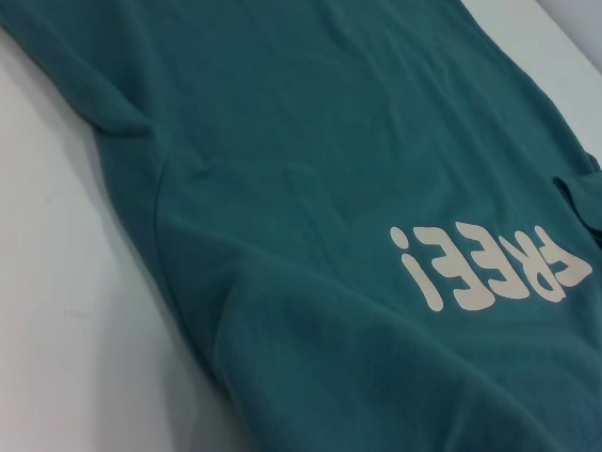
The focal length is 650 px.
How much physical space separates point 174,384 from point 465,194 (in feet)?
0.848

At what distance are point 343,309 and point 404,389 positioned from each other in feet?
0.114

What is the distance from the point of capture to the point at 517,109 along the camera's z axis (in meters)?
0.571

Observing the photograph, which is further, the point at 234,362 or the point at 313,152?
the point at 313,152

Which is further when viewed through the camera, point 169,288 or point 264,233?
point 264,233

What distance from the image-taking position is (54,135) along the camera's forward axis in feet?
0.829

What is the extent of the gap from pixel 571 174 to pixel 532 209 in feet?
0.343

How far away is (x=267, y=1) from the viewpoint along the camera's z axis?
433 millimetres

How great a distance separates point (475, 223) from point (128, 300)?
24.2 centimetres

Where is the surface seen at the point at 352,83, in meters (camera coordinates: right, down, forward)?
(0.033, -0.093, 0.424)

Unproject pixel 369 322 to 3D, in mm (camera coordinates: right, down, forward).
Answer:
(24, 34, 231)

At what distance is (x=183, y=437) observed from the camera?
202 millimetres

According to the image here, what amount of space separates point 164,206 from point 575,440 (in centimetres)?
21.8

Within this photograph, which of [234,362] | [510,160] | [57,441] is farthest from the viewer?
[510,160]

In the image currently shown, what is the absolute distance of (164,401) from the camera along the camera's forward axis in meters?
0.206

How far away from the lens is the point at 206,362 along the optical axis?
22.4cm

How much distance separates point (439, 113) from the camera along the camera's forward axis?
47.3 cm

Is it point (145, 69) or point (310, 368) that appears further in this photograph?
point (145, 69)

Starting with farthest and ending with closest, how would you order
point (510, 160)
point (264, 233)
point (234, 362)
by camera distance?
1. point (510, 160)
2. point (264, 233)
3. point (234, 362)

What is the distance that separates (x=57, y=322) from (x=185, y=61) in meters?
0.172

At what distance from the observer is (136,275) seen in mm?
231

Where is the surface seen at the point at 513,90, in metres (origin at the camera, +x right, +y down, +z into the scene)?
(0.193, -0.124, 0.598)

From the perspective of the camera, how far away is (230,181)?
28.5cm
